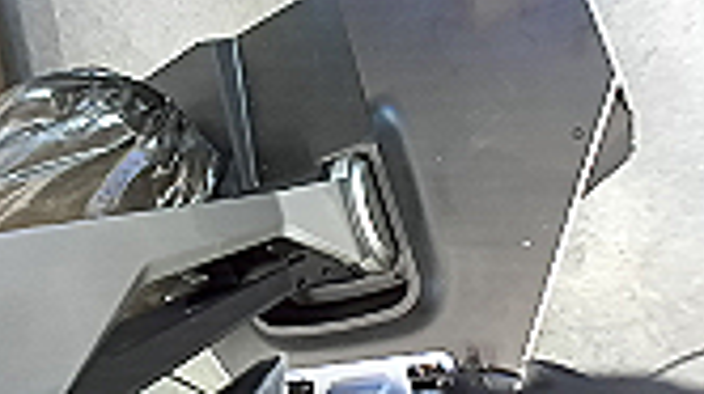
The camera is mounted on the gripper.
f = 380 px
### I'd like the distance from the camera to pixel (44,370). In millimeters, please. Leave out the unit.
117

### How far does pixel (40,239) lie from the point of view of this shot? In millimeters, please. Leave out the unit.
126

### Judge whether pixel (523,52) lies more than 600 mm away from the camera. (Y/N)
N

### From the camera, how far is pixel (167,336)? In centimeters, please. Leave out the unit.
17.1

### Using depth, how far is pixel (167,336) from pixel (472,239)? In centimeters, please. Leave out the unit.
28.2

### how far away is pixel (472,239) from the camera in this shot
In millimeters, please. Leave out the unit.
370

